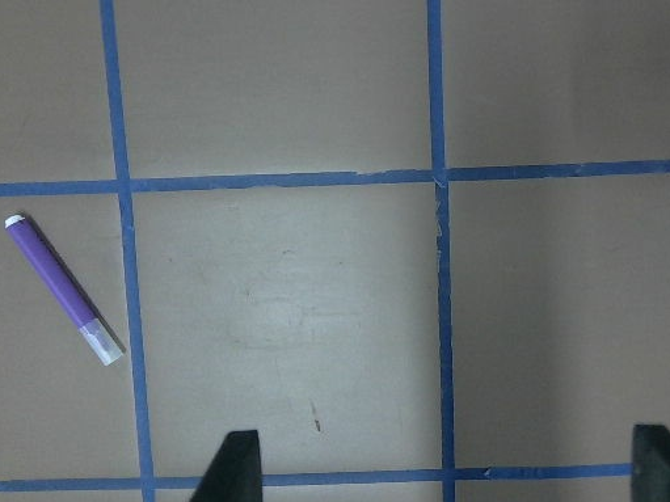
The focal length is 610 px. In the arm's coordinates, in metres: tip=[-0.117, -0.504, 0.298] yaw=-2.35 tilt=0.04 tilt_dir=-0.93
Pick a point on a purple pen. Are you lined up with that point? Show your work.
Purple pen: pixel (17, 226)
Spot straight below the gripper: (412, 268)
Error right in the picture ≈ -0.298 m
Error up in the picture ≈ 0.040 m
Picture right, in the arm's axes = (cos(yaw), sin(yaw)) = (cos(-2.35), sin(-2.35)) = (-0.703, -0.711)
Picture up, in the arm's axes = (-sin(yaw), cos(yaw)) = (0.711, -0.703)
Move = error right · picture right + error up · picture up = -0.298 · (-0.703, -0.711) + 0.040 · (0.711, -0.703) = (0.238, 0.184) m
Target = tip + move = (-0.117, -0.504) + (0.238, 0.184) = (0.121, -0.320) m
Distance to move = √(0.238² + 0.184²) = 0.301 m
Lined up (within 0.02 m)? 0.301 ≥ 0.02, so no
